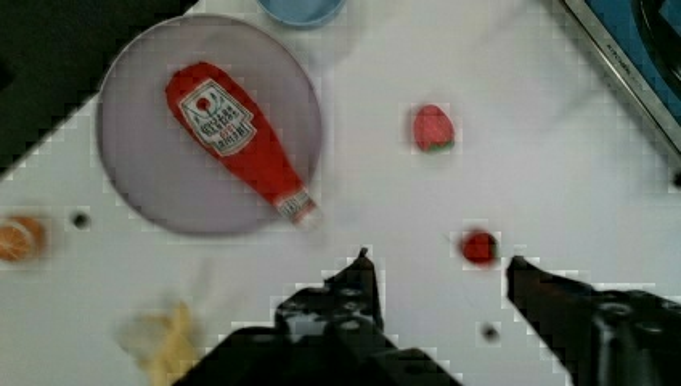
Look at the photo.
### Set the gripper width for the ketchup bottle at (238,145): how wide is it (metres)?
0.066 m or so.

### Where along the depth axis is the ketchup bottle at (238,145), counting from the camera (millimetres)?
That's 511 mm.

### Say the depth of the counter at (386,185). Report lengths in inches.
It's 21.7 in away.

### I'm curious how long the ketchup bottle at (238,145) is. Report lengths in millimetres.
I'd put the ketchup bottle at (238,145) at 212 mm.

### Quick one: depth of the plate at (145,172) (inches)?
Looks like 21.4 in.

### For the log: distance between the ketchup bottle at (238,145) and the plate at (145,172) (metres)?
~0.117 m

